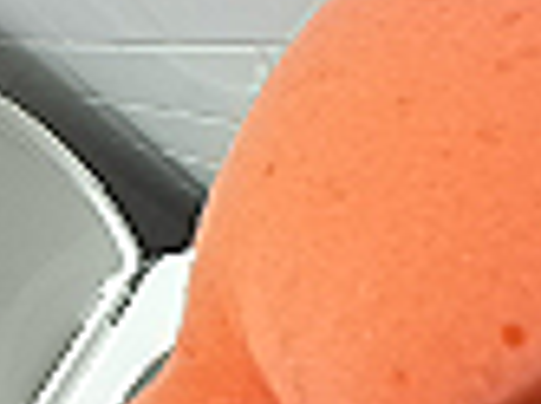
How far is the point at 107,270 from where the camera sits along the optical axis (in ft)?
1.955

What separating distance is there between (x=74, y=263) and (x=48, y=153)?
117 millimetres

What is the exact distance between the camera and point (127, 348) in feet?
1.825

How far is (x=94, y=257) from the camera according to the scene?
0.587 meters

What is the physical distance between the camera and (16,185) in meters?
0.542

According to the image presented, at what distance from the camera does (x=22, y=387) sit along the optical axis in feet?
1.829

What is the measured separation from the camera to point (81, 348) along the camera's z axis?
1.855 feet

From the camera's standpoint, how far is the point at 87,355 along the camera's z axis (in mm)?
567

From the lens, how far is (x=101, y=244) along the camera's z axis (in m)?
0.589

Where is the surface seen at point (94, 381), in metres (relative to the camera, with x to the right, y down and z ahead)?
(-0.173, 0.177, 0.554)

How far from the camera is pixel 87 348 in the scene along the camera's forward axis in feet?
1.863

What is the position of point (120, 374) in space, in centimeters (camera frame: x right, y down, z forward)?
(-14.4, 16.7, 54.3)

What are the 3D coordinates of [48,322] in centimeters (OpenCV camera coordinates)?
(-22.4, 12.2, 57.0)
